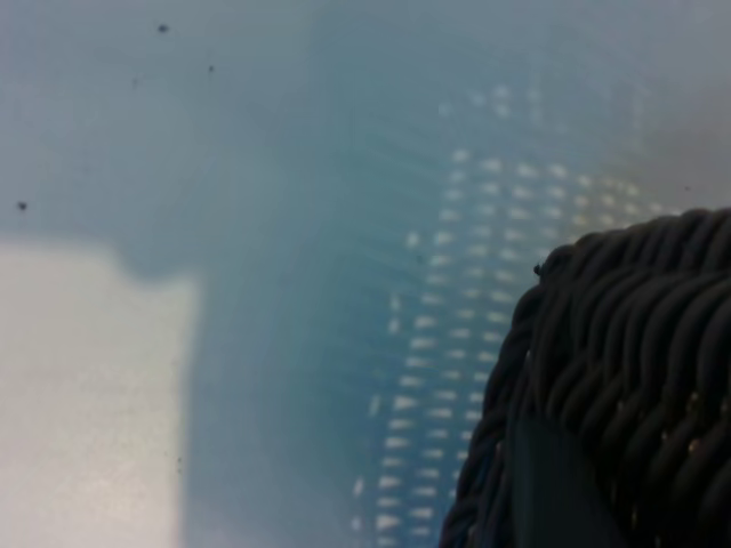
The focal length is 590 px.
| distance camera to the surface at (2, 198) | 4.7 in |
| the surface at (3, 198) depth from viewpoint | 4.8 in |
